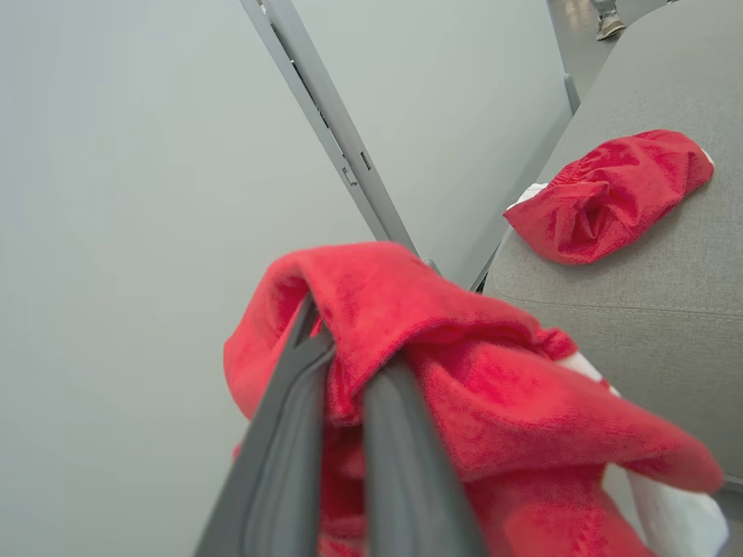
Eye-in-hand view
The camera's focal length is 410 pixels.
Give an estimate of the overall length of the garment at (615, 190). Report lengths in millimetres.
204 millimetres.
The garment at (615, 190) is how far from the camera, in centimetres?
43.0 centimetres.
